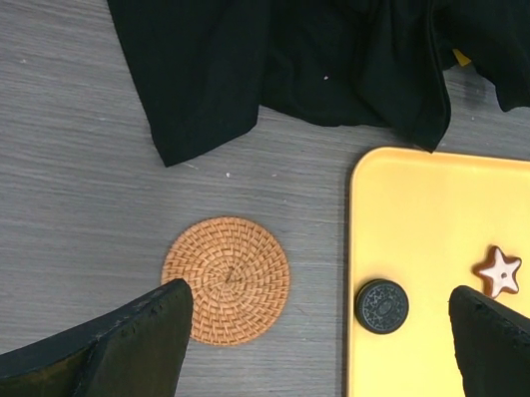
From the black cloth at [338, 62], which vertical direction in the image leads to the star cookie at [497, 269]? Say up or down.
down

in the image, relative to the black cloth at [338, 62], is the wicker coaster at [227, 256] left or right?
left

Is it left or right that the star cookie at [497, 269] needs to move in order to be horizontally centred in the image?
left

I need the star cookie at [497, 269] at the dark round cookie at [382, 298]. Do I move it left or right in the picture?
left

